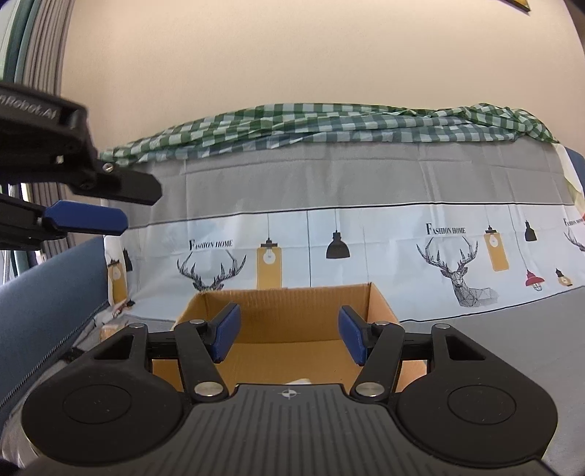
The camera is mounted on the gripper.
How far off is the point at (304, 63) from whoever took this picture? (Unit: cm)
73.7 cm
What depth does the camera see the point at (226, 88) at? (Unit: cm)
76.6 cm
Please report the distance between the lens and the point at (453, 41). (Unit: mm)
661 mm
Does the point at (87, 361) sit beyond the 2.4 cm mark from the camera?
yes
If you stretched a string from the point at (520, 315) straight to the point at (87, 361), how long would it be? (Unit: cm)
68.1 cm
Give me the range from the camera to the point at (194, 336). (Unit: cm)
8.3 cm
